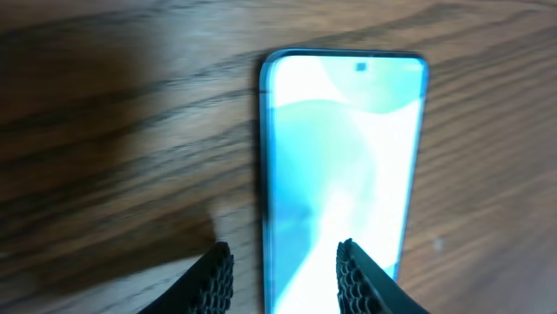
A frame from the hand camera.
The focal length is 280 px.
Tell me the distance from the camera to the phone at (343,96).
=> 4 in
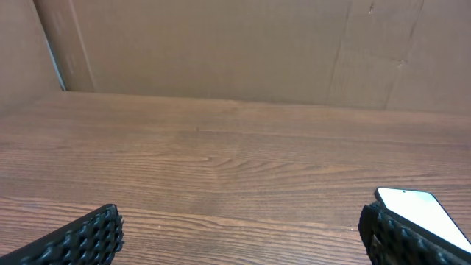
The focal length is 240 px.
Tell me the distance from the camera to the phone at (413,205).
=> 12 in
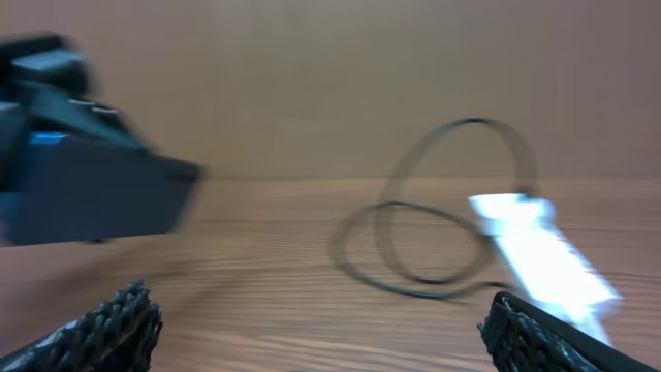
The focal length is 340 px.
Tell me the distance from the camera to the white plug at (559,282).
=> 12 in
